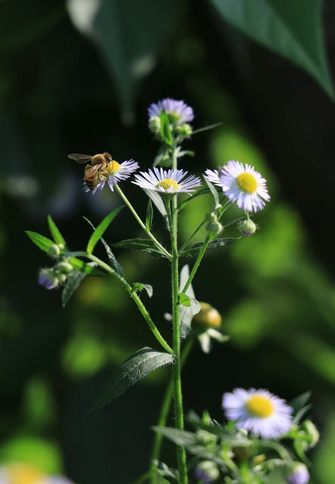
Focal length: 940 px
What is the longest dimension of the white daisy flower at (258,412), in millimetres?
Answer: Measured along its longest side, the white daisy flower at (258,412) is about 19 mm.
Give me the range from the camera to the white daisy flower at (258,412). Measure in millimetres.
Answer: The camera sees the white daisy flower at (258,412) at a depth of 251 mm.
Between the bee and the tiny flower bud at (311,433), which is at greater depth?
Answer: Comparing the bee with the tiny flower bud at (311,433), the object at greater depth is the bee.
